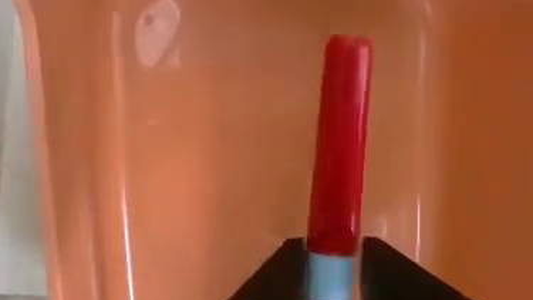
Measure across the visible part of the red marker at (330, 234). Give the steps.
Actual size ≈ 1.0 cm
Endpoints: (309, 233), (358, 236)
Size in the image = √((358 - 309)² + (236 - 233)²) = 49 px
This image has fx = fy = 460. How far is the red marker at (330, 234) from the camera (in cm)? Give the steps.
Distance = focal length × actual size / size in the image = 460 × 1.0 / 49 = 9.4 cm
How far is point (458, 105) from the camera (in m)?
0.160
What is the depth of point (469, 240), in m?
0.161
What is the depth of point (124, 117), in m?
0.140
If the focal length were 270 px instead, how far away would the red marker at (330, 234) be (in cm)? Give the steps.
Distance = focal length × actual size / size in the image = 270 × 1.0 / 49 = 5.5 cm
